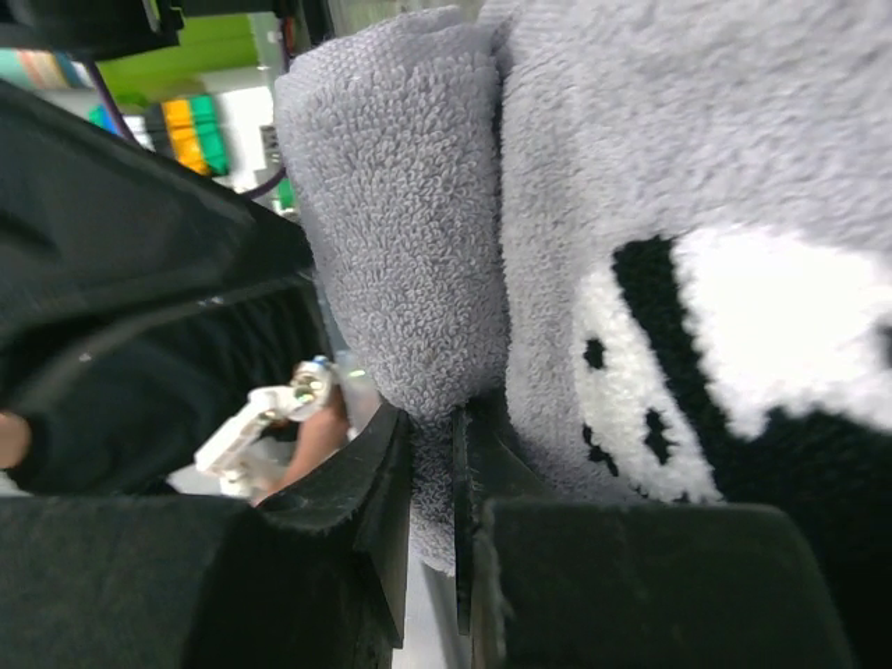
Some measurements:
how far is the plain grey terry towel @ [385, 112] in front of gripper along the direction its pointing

0.013 metres

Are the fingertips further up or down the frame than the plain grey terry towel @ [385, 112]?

down

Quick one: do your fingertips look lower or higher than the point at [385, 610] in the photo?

higher

